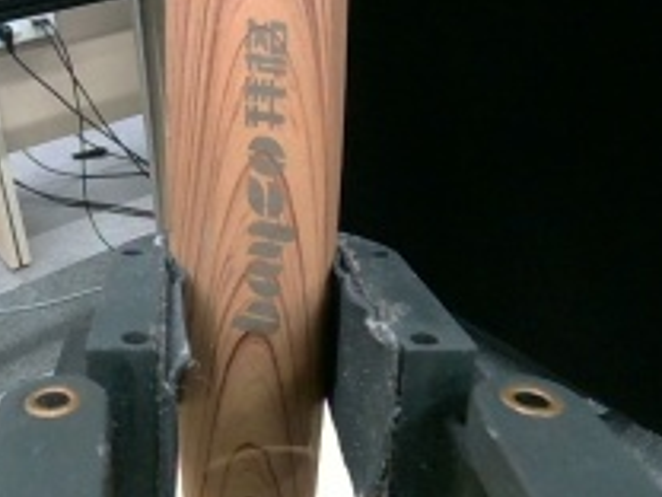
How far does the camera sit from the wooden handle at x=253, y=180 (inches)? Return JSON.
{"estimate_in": 3.8}
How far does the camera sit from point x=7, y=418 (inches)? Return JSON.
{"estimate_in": 2.6}
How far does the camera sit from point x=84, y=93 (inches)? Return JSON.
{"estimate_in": 60.0}
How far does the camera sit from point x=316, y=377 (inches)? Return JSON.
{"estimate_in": 4.4}
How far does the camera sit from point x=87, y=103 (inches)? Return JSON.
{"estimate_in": 64.9}
